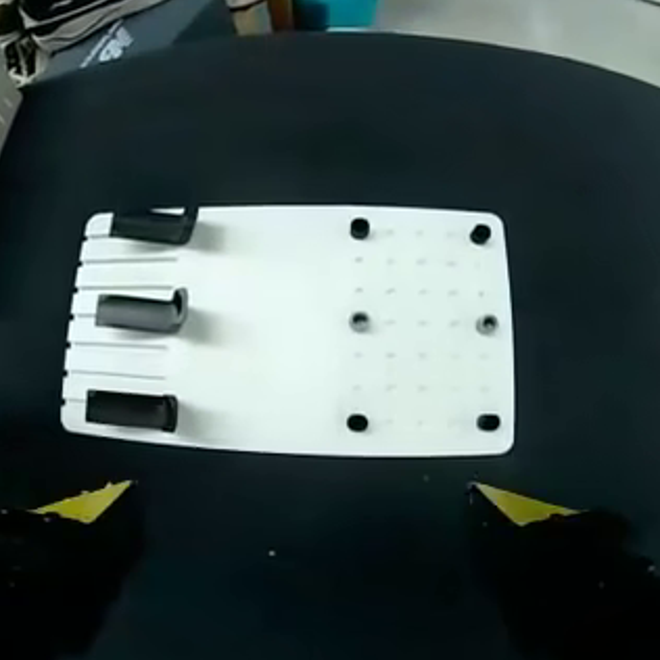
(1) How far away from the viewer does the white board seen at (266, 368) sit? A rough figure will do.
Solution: Approx. 10 inches
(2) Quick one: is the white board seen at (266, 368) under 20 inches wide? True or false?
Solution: True
